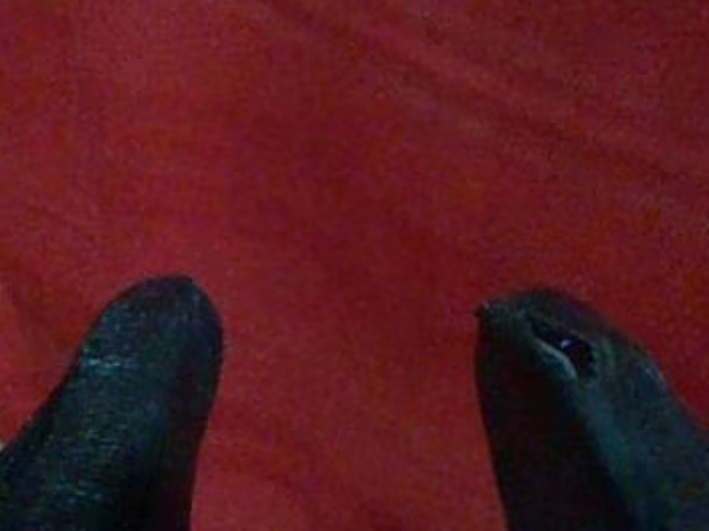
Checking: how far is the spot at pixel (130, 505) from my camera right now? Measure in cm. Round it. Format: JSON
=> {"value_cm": 6}
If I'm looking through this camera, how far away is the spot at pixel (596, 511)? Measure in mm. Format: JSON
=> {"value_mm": 70}
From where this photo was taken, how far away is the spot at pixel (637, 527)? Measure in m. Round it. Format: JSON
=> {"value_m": 0.06}
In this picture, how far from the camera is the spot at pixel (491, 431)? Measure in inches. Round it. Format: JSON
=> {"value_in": 4}
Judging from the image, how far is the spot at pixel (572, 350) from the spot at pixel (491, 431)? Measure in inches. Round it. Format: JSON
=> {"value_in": 1}
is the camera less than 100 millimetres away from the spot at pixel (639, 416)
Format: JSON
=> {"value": true}
